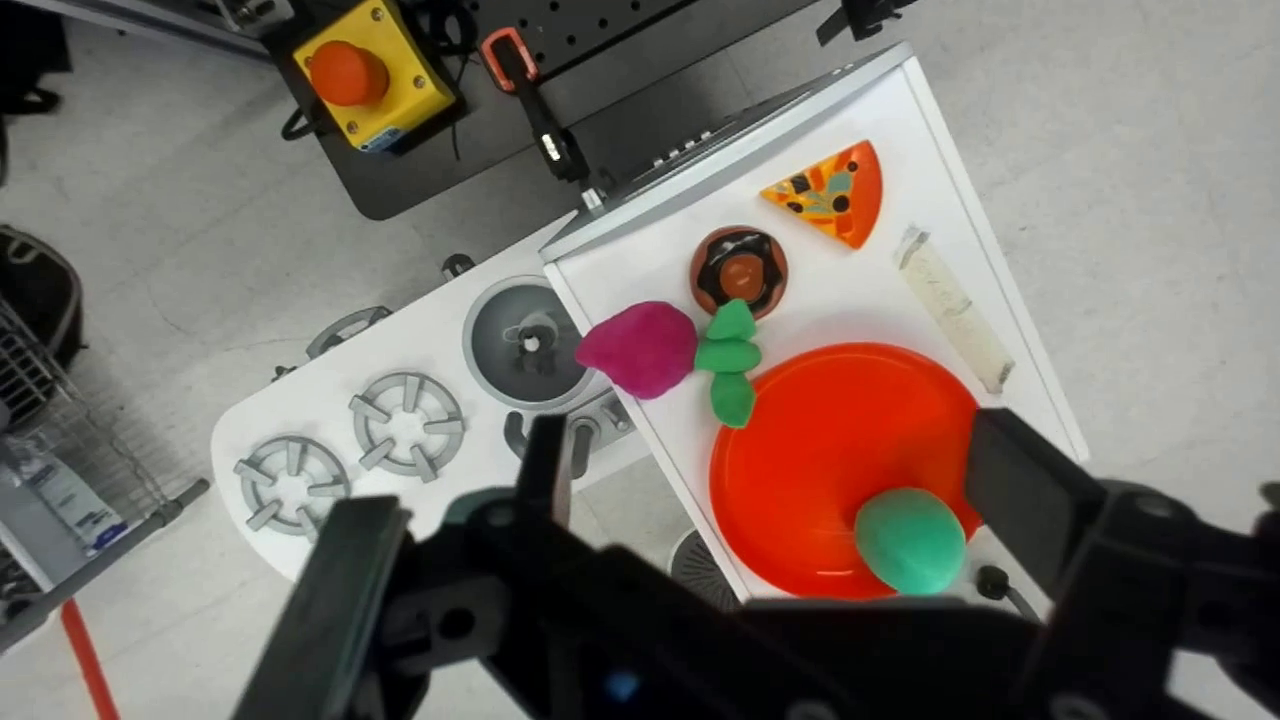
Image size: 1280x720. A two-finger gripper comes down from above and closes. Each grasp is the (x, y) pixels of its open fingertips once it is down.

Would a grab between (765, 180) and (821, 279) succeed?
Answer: No

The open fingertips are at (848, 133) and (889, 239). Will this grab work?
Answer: No

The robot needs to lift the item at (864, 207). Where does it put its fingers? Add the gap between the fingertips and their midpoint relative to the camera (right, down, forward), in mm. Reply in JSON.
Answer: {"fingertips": [[810, 152], [856, 255]], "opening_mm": 69, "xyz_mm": [119, -94, 447]}

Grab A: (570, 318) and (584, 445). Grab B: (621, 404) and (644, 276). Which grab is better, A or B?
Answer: B

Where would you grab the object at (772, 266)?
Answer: [[645, 279], [661, 409]]

